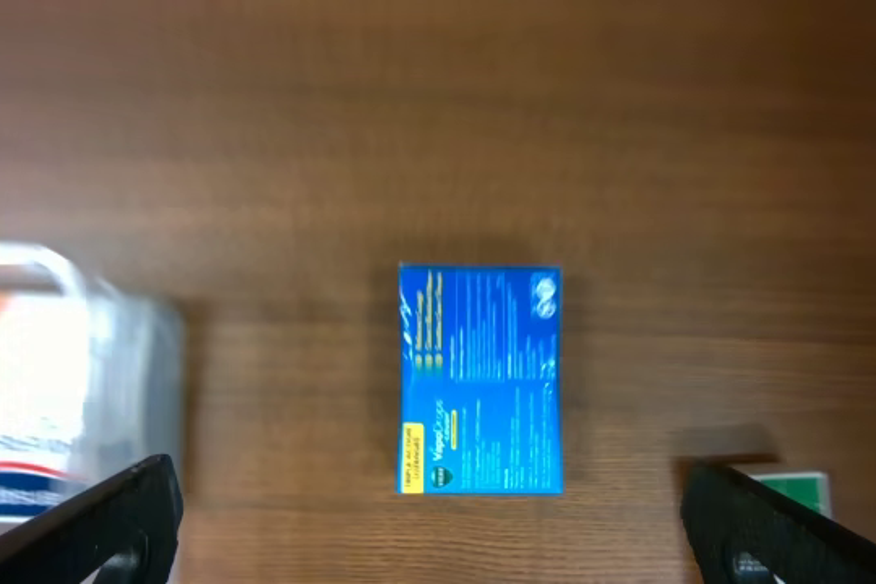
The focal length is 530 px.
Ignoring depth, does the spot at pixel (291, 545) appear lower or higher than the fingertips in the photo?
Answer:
lower
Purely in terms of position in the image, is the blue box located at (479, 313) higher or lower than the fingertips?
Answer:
higher
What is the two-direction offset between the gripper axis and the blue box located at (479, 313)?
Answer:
0.016 m to the right, 0.048 m down
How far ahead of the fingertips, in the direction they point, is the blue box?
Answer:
0.161 m
